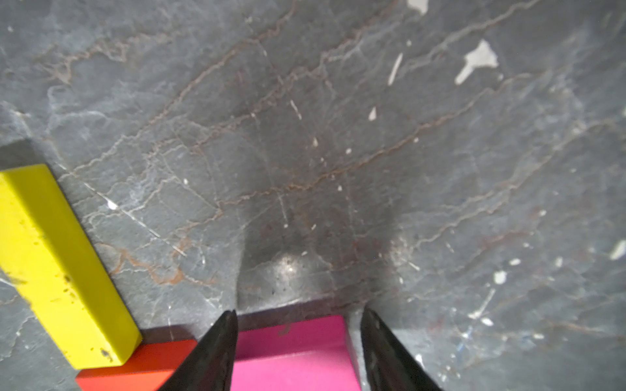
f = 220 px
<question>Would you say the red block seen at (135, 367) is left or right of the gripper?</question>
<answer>Left for the red block seen at (135, 367).</answer>
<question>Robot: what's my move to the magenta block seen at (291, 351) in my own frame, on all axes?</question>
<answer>0.005 m to the left, 0.003 m down and 0.011 m back, gripper frame.</answer>
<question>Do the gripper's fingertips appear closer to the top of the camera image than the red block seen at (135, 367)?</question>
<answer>Yes.</answer>
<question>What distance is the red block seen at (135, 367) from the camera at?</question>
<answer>I'd estimate 0.103 m.</answer>
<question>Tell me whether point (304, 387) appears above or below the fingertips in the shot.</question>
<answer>In the shot, point (304, 387) is below the fingertips.</answer>
